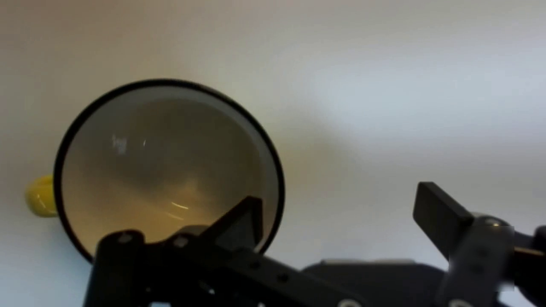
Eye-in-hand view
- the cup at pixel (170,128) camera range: 19.7 cm
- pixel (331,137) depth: 22.7 cm
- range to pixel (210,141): 20.5 cm
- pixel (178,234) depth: 10.9 cm
